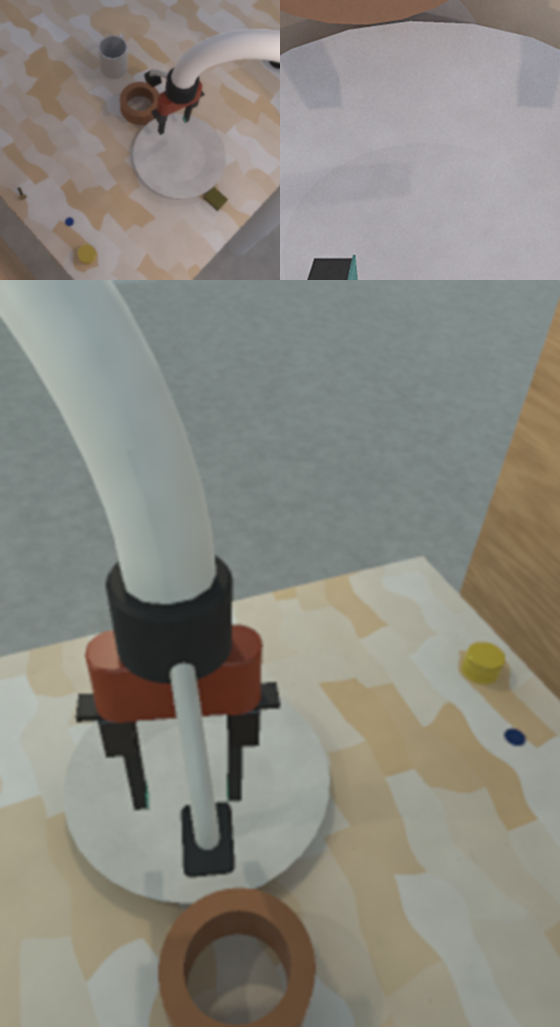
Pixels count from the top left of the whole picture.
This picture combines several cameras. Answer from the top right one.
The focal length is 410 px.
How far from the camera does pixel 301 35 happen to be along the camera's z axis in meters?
0.16

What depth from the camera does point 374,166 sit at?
18.0cm

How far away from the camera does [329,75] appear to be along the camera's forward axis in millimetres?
151

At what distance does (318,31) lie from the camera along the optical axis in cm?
16.0

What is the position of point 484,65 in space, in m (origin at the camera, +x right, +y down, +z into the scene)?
(0.024, -0.027, 0.151)

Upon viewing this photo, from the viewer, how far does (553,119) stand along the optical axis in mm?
163

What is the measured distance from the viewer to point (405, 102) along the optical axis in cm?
16.1

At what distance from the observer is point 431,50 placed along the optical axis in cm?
14.7

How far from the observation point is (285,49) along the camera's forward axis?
16.3 centimetres
